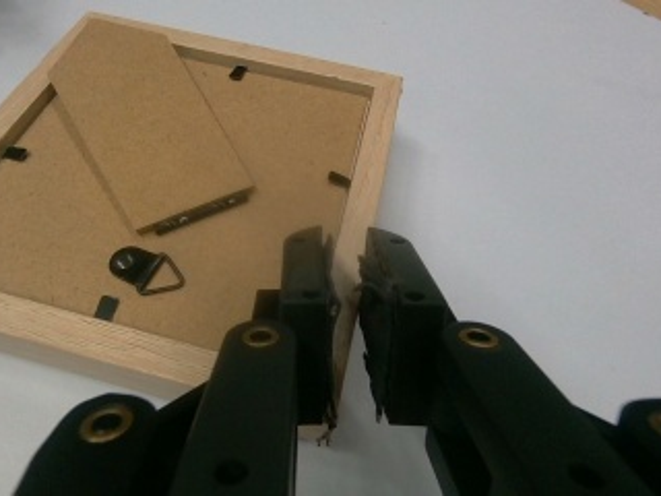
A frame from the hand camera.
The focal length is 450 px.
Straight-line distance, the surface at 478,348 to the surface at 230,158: 82 mm.
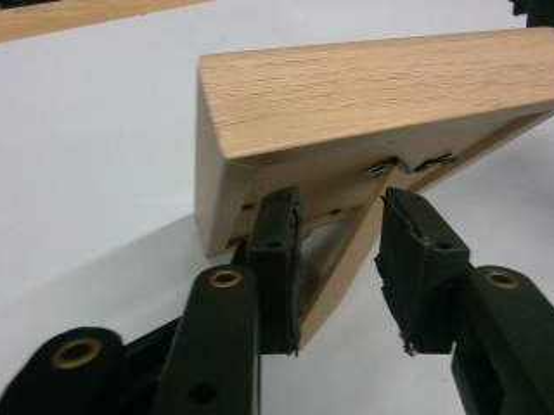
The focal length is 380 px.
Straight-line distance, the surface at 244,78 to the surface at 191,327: 55 mm.
